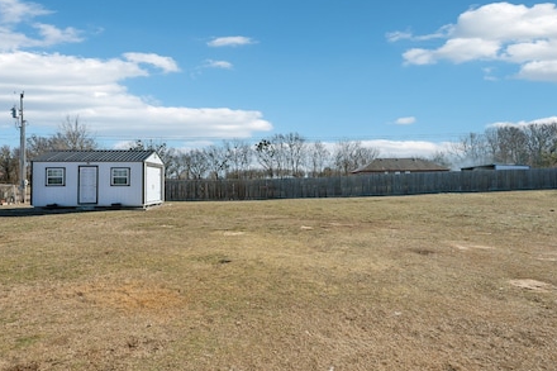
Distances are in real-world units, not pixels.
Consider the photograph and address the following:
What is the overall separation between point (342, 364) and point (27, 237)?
11.1 m

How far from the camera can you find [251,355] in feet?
14.3

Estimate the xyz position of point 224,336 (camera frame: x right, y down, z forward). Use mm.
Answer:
(-560, 1578, 4847)

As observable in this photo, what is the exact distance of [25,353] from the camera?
438cm

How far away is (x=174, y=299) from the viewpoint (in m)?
6.22

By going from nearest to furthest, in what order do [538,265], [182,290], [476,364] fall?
[476,364] < [182,290] < [538,265]

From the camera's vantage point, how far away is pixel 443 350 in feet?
14.7

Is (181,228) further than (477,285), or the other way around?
(181,228)

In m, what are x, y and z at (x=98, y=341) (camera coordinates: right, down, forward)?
(-1.82, 1.57, 4.71)

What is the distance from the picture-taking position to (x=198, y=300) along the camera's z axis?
615 cm

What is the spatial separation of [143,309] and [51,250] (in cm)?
549

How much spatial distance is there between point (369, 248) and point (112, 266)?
214 inches

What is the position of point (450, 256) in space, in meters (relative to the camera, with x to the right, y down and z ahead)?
(3.58, 1.48, 9.49)

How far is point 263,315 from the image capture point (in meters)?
5.53

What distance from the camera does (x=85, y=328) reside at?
200 inches

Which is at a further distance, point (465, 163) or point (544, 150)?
point (465, 163)

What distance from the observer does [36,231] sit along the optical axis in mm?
13989

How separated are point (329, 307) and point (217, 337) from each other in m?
1.71

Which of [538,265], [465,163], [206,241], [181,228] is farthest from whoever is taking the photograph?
[465,163]

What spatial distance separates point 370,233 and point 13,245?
29.9 ft

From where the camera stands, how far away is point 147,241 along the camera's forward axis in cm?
1147

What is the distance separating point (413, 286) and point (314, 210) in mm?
13819
